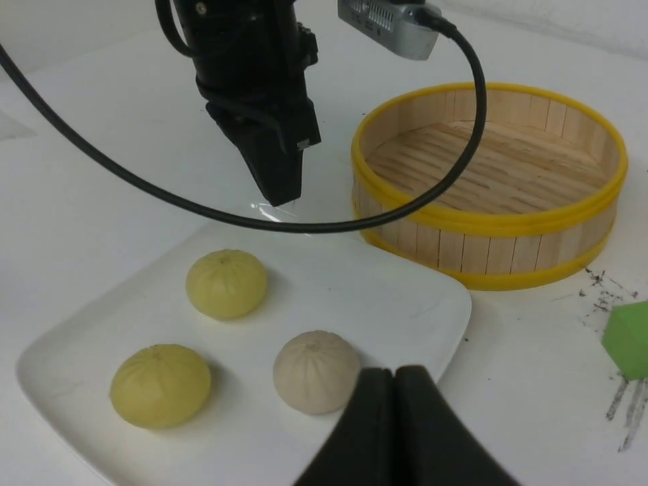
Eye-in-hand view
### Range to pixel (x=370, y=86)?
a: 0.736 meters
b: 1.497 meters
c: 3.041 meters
a

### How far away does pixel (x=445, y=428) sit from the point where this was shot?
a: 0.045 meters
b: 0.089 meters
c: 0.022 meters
b

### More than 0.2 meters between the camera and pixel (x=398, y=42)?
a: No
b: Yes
b

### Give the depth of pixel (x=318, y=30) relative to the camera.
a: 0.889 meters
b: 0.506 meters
a

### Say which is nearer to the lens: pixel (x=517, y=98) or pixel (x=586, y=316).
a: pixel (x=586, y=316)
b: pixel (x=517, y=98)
a

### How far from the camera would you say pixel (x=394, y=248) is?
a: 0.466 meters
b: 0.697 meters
a

